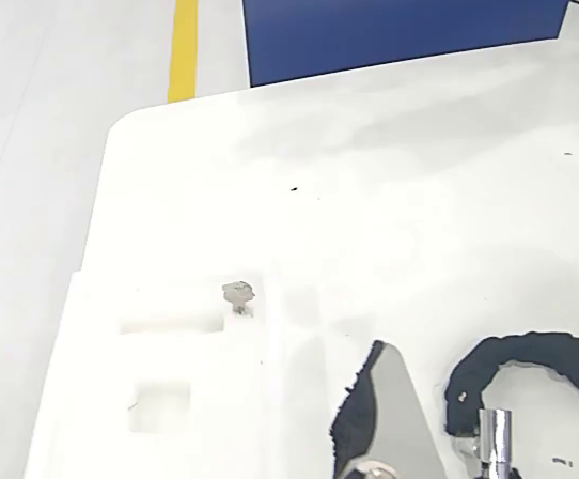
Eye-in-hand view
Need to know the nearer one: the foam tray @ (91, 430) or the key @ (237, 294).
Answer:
foam tray
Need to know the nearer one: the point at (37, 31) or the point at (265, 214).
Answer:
point at (265, 214)
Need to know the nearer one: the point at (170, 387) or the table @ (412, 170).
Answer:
point at (170, 387)
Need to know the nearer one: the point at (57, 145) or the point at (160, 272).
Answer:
point at (160, 272)
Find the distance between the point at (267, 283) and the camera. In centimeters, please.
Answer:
51.6
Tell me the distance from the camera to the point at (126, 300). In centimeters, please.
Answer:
46.5
